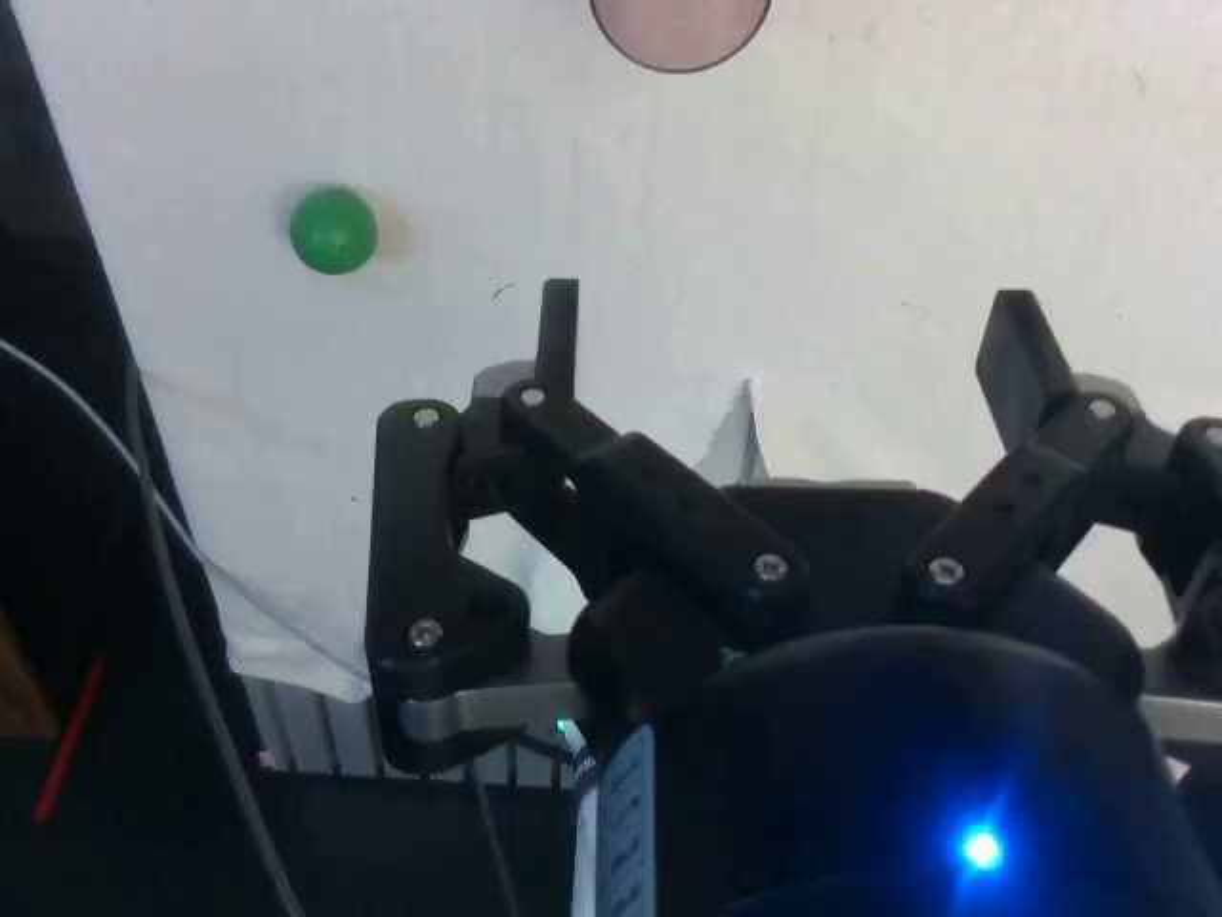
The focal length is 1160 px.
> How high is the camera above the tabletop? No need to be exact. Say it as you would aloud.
Fifty-three centimetres.
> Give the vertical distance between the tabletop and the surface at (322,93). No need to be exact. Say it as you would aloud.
Zero centimetres.
